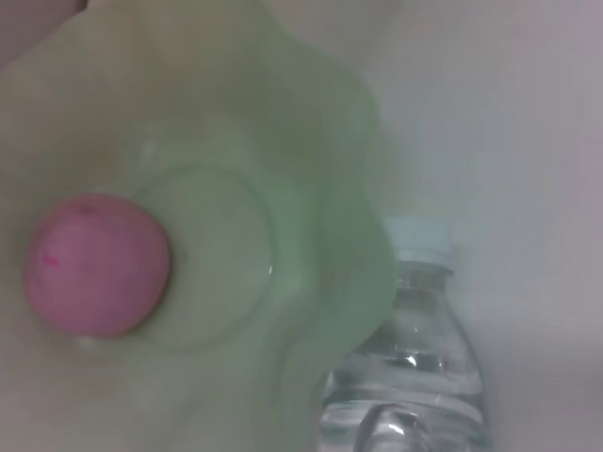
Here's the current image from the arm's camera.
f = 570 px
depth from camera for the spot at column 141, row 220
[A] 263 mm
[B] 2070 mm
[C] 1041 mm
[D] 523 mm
A
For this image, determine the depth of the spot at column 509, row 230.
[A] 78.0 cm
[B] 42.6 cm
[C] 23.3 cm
C
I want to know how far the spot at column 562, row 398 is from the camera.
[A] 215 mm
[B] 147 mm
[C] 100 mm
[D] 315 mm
A
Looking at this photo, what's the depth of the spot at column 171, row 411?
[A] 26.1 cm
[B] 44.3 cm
A
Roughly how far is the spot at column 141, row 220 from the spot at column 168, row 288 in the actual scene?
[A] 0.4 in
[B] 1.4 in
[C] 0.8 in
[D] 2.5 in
B
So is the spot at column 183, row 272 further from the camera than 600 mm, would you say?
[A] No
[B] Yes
A
